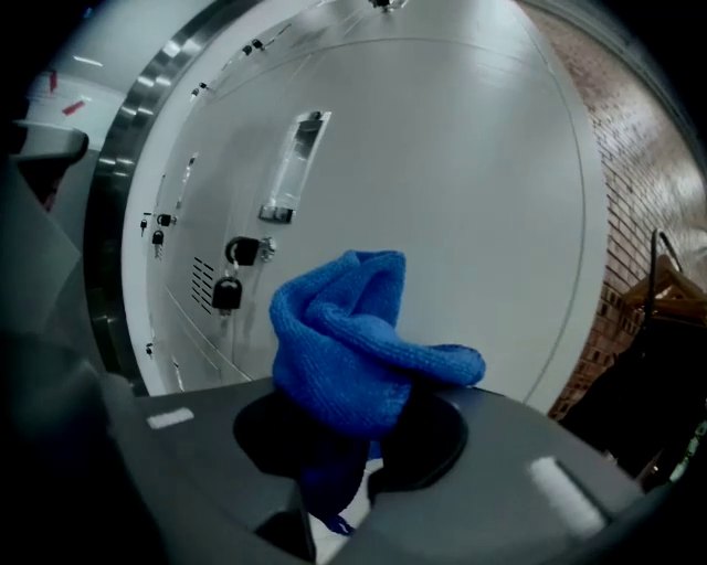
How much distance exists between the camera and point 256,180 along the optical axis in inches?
5.13

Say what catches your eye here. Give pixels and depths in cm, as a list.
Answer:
- cloth (354, 342): 6.0 cm
- handle (296, 166): 11.5 cm
- padlock (227, 294): 10.5 cm

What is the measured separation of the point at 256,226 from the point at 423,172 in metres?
0.137

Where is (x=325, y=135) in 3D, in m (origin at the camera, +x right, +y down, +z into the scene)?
(-0.023, -0.116, 0.106)

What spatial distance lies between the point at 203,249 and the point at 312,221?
167mm

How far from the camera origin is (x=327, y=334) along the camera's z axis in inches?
2.48

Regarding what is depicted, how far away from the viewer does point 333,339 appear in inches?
2.42

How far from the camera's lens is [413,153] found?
0.087 metres

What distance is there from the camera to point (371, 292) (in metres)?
0.088

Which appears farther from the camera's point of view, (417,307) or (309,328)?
(417,307)

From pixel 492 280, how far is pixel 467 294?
16 mm

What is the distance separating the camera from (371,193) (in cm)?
9.7

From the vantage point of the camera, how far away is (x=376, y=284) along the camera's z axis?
0.089 metres

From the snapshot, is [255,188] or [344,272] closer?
[344,272]

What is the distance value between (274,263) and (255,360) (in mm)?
99

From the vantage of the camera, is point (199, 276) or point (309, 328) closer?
point (309, 328)

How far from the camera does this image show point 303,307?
0.236ft

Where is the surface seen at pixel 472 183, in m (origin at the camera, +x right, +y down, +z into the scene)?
(0.068, -0.057, 0.077)
